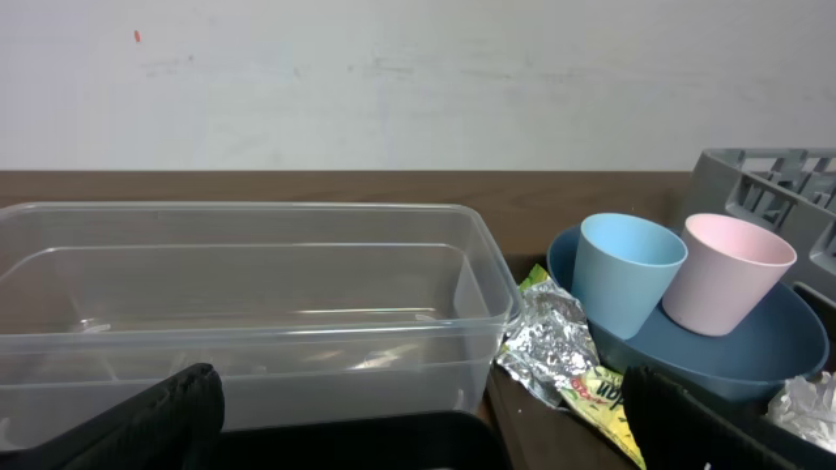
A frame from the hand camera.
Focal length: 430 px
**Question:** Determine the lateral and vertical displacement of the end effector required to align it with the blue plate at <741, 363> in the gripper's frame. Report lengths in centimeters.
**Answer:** right 24.8, then down 16.0

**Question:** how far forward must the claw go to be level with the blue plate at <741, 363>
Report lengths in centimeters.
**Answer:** 17.9

